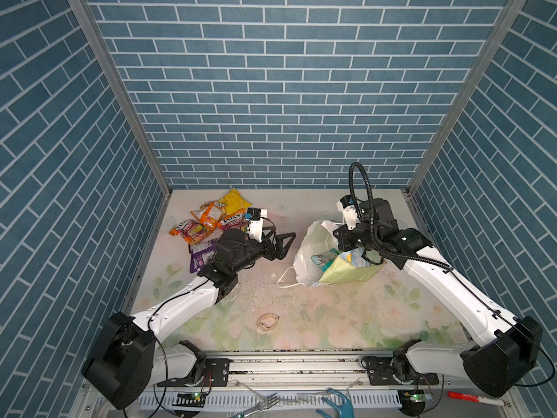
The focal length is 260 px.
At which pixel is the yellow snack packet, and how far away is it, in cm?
(234, 202), 115.7 cm
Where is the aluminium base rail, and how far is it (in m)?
(264, 369), 0.769 m
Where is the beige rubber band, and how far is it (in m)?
(262, 328), 0.820 m
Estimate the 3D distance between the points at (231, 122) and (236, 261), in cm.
60.7
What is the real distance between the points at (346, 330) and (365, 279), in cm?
19.3
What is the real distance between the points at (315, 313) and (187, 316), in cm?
47.9
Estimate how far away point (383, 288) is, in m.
0.931
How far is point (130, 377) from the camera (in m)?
0.405
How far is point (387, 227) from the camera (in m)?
0.584
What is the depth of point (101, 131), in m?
0.823
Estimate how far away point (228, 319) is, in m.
0.858
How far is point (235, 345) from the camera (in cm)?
80.9
